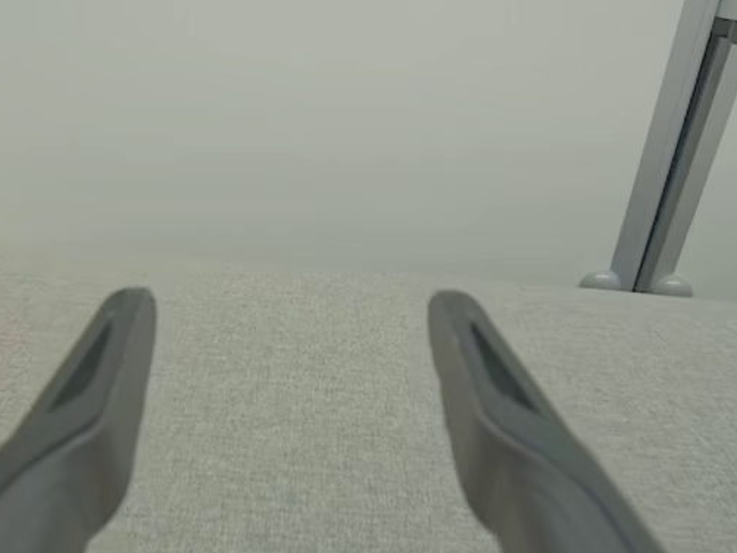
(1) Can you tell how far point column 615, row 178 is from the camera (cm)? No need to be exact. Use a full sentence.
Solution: From the lens, point column 615, row 178 is about 70 cm away.
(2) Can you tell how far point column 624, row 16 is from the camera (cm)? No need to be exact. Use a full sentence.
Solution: From the lens, point column 624, row 16 is about 63 cm away.
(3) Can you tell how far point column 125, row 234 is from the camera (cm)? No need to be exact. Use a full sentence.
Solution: From the lens, point column 125, row 234 is about 73 cm away.
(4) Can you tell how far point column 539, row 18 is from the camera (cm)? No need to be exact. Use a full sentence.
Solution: From the lens, point column 539, row 18 is about 63 cm away.
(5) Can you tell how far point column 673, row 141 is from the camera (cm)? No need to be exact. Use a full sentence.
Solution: From the lens, point column 673, row 141 is about 69 cm away.
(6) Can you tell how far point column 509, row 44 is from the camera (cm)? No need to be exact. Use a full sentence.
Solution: From the lens, point column 509, row 44 is about 65 cm away.
